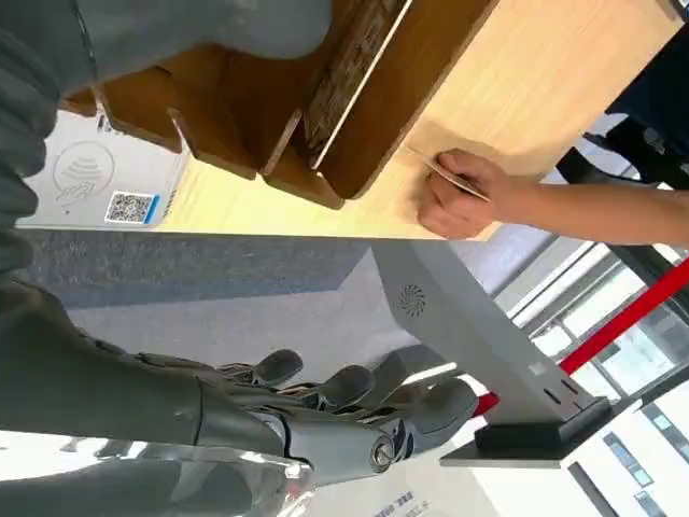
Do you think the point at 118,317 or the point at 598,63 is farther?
the point at 118,317

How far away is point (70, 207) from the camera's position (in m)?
0.24

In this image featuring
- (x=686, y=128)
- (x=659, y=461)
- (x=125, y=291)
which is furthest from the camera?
(x=659, y=461)

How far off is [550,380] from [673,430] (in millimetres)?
2764

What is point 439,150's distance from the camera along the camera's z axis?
413 mm

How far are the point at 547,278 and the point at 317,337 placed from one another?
5.324ft

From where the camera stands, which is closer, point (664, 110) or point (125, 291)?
point (664, 110)

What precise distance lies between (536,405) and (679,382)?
7.816ft

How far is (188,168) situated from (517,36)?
25.8cm

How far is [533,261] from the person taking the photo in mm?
3146

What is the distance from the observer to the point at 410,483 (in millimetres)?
3138

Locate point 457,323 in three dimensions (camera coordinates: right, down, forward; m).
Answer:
(0.289, 0.168, 1.197)

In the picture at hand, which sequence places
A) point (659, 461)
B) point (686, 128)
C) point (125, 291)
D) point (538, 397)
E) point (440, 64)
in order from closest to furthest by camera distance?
1. point (440, 64)
2. point (686, 128)
3. point (538, 397)
4. point (125, 291)
5. point (659, 461)

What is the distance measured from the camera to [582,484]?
3.22m

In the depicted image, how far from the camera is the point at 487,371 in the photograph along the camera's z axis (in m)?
1.14

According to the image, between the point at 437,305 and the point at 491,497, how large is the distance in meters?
2.22

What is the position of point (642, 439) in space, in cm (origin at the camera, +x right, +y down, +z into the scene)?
(207.0, 126.3, 319.0)

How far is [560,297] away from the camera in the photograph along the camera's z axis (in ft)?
11.76

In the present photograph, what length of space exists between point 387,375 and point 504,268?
1064 mm

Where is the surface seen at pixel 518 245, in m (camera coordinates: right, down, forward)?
(1.033, -0.079, 2.761)

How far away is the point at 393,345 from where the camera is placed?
126.60 inches

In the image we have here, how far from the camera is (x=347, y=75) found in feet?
0.39

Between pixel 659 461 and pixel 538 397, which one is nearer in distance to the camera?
pixel 538 397
